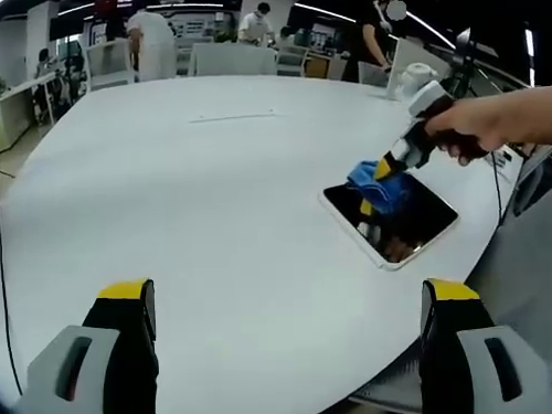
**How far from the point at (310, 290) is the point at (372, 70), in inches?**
I get 67.5 in.

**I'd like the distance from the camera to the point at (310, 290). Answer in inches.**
Close to 9.1 in.

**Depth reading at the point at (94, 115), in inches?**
Estimated at 22.5 in.

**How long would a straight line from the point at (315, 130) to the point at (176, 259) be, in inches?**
Looks like 18.2 in.

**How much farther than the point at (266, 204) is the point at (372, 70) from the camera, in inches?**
Around 41.6 in deeper.

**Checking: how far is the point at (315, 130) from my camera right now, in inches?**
Around 22.3 in.

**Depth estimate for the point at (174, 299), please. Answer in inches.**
Estimated at 8.0 in.

